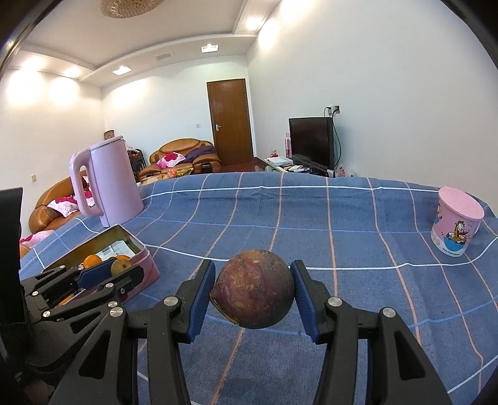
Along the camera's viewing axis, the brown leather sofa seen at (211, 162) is 319.5 cm out.
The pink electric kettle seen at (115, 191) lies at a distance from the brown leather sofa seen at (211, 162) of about 296.4 cm.
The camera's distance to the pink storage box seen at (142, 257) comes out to 21.0 cm.
